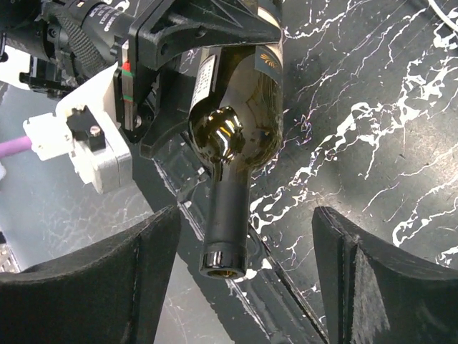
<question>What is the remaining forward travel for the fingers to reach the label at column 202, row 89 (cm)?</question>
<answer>~11.5 centimetres</answer>
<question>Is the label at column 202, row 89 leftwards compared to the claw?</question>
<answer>yes</answer>
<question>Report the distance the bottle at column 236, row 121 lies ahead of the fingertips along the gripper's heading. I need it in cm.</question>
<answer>~8.7 centimetres</answer>
